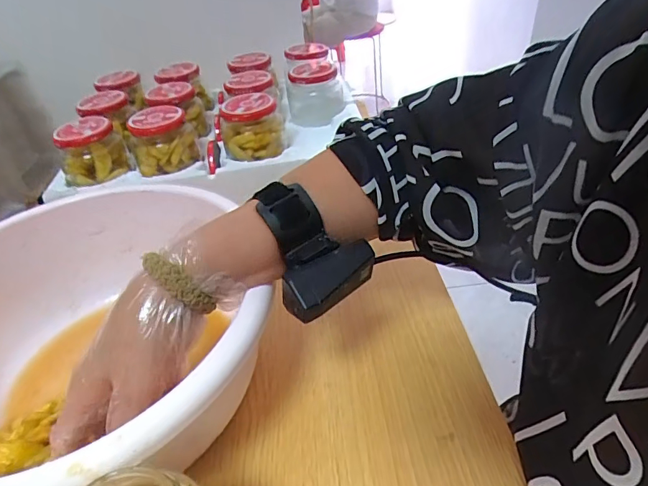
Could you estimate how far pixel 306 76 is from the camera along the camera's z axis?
0.629 meters

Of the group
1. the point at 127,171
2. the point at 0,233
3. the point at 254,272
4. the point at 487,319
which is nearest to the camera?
the point at 254,272

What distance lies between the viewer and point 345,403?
1.233 ft

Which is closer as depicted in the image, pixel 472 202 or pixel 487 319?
pixel 472 202

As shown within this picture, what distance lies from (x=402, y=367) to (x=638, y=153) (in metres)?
0.252

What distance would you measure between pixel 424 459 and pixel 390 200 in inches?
7.73

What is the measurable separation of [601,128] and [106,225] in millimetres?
437

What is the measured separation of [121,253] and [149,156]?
5.36 inches

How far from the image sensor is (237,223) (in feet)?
0.990

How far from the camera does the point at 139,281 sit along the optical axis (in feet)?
0.917

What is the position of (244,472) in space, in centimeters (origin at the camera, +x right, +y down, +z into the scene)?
(-6.2, 17.7, 34.1)

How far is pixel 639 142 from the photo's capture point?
0.218 metres

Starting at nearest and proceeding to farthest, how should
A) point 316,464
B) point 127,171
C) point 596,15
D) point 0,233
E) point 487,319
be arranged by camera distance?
1. point 596,15
2. point 316,464
3. point 0,233
4. point 127,171
5. point 487,319

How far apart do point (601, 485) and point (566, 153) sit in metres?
0.178

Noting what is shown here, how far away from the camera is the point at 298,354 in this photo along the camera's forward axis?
1.374 ft

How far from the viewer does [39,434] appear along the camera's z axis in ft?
1.121

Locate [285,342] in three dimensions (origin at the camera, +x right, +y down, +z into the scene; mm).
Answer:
(-38, 98, 437)

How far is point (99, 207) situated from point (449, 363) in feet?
1.207

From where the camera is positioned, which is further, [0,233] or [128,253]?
[128,253]

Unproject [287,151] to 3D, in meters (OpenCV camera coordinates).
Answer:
(-0.048, -0.120, 0.583)

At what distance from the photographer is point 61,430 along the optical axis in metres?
0.281

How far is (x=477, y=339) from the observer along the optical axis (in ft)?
4.191
